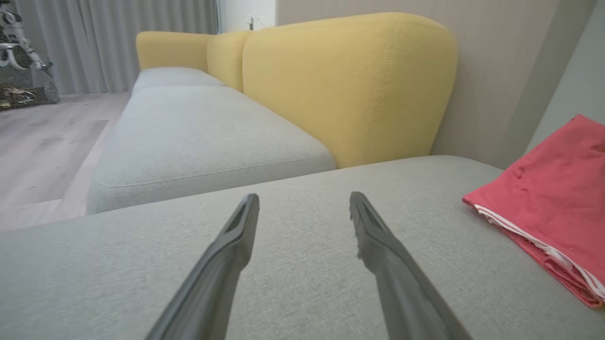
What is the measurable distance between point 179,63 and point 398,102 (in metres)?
2.520

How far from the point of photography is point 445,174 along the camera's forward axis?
44.8cm

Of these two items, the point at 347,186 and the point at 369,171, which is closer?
the point at 347,186

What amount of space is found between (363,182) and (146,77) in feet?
6.364

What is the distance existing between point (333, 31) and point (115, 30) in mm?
3299

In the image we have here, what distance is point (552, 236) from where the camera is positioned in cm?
25.6

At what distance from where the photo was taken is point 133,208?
296 millimetres

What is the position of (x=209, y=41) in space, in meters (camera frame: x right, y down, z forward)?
(-0.892, -1.330, 2.165)

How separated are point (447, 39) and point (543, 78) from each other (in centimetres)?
27.1

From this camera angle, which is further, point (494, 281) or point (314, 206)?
point (314, 206)

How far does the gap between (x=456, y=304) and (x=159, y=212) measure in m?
0.334

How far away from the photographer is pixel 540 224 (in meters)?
0.269

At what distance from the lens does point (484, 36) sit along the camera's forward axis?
0.580 m

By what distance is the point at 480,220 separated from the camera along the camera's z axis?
0.308 m

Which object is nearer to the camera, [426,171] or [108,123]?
[426,171]

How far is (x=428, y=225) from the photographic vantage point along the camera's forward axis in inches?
11.26

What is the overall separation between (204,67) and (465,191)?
2675 millimetres

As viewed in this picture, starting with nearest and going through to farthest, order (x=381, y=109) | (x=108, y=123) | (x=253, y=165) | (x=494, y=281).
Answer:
1. (x=494, y=281)
2. (x=253, y=165)
3. (x=381, y=109)
4. (x=108, y=123)

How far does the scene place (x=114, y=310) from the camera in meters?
0.169

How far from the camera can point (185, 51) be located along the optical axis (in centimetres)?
227.9

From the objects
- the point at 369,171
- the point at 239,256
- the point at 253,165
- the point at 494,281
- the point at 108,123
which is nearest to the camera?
the point at 239,256

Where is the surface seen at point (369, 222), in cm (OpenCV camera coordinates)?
(2.5, 1.5, 8.6)

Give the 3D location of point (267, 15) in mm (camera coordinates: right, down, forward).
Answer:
(-264, -1223, 1676)
